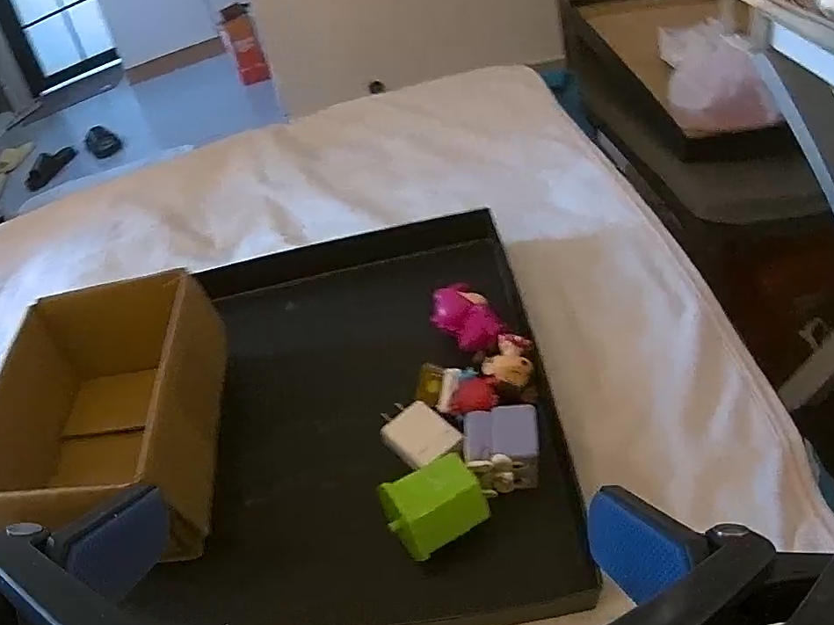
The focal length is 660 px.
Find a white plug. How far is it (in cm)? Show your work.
Location: (417, 435)
Endpoints: (401, 460), (442, 417)
Size in pixels = √((442 - 401)² + (460 - 417)²) = 59 px
Actual size ≈ 3.8 cm
Depth = focal length × actual size / size in pixels = 660 × 3.8 / 59 = 42.5 cm
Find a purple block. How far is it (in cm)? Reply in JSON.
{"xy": [501, 438], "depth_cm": 37.2}
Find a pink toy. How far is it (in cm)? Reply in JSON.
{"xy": [466, 317], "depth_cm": 46.4}
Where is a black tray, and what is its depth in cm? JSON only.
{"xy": [323, 543], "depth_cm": 38.6}
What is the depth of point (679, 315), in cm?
44.2
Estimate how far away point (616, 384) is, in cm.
41.7
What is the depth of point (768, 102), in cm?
56.0
